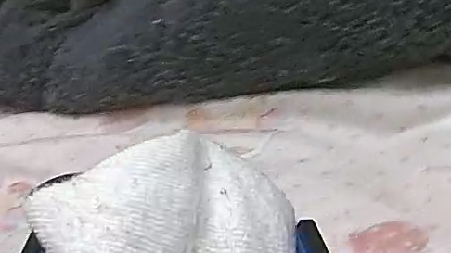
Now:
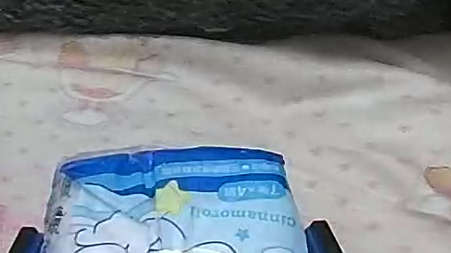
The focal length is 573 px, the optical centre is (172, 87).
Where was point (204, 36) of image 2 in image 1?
[313, 87]
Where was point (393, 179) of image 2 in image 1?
out of view
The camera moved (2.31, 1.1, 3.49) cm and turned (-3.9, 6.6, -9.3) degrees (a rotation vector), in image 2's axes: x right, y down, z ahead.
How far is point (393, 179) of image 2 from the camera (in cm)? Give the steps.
Same point in image 1: out of view, so can't triangulate
Depth ≈ 16.6 cm
